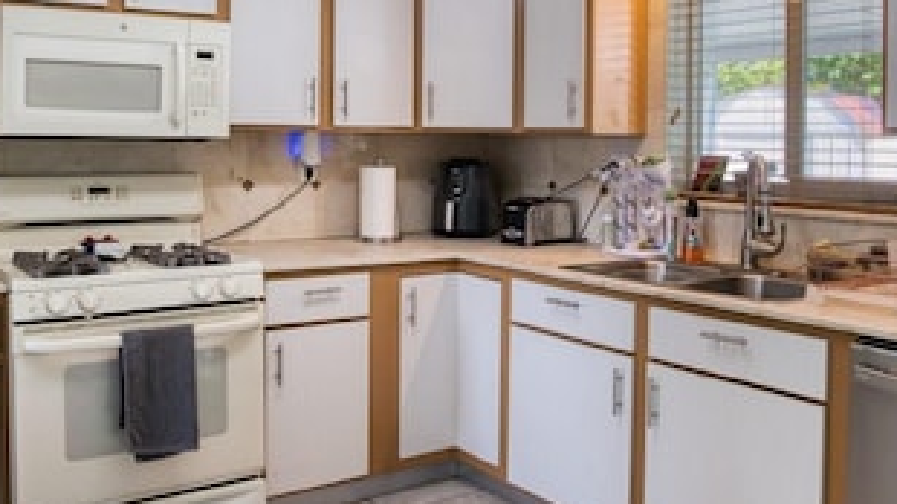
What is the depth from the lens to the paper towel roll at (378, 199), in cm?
371.7
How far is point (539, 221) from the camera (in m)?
3.736
